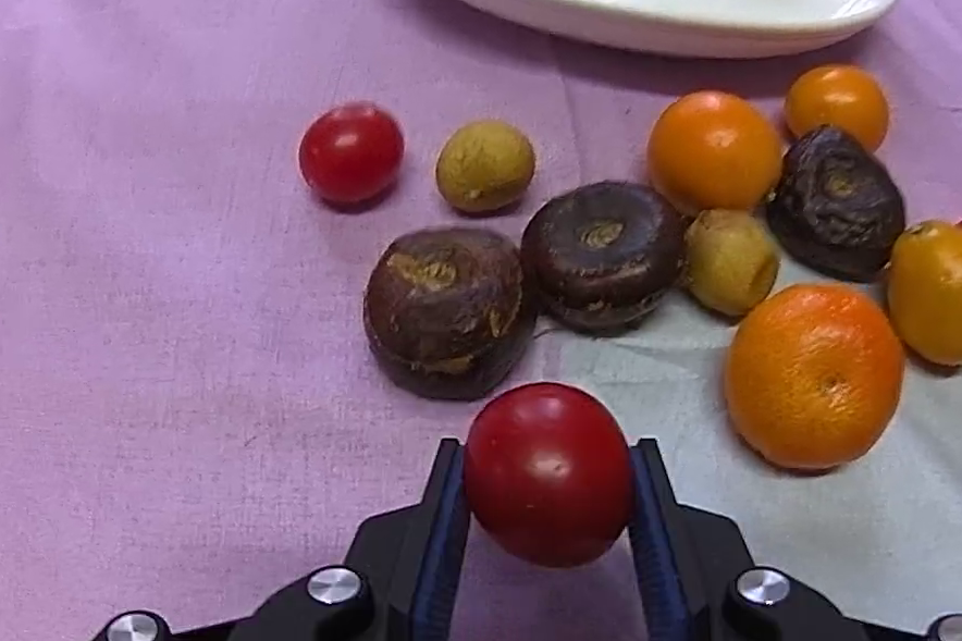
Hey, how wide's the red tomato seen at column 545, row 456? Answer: Looks like 1.1 inches.
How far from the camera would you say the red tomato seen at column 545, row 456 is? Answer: About 4.1 inches.
